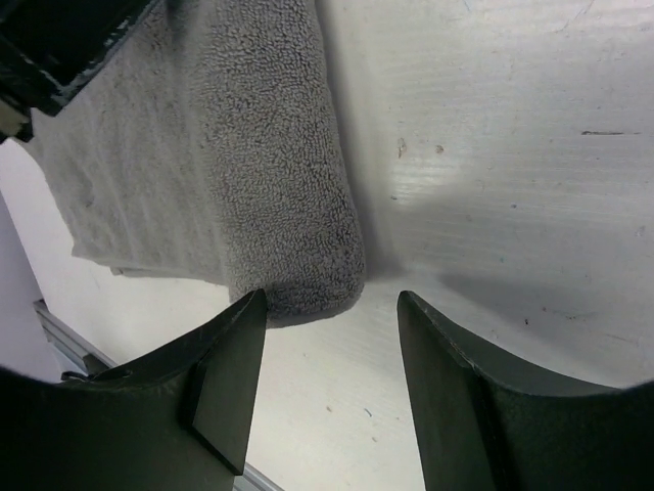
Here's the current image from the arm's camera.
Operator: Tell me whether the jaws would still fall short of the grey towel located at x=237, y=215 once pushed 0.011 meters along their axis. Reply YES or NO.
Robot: YES
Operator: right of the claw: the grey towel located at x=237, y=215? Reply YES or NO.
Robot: NO
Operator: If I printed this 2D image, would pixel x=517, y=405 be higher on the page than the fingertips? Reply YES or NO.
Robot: NO
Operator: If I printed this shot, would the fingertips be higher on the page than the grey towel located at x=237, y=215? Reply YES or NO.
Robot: NO
